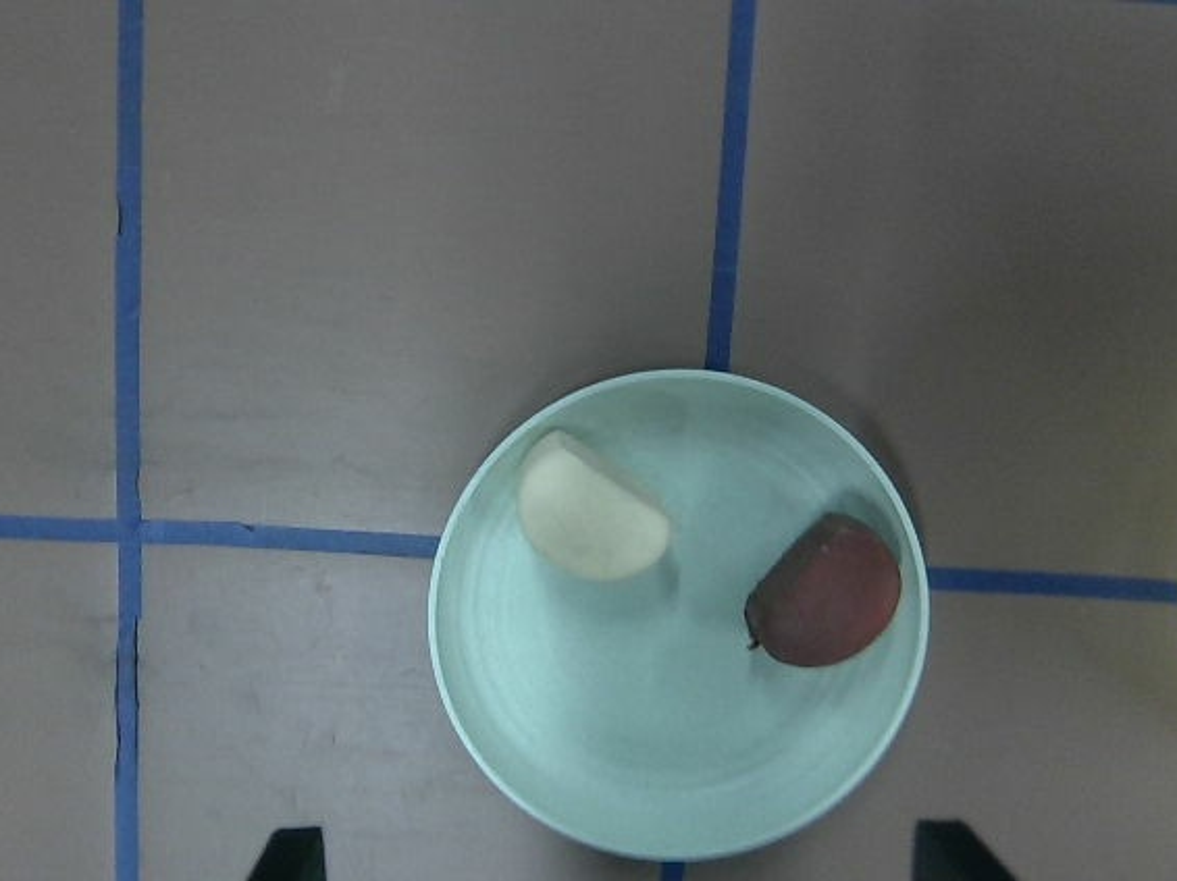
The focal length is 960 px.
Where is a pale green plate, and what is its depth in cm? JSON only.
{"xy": [612, 705], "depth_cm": 41.4}
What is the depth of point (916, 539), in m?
0.379
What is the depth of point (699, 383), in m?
0.373
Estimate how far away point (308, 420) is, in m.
0.401
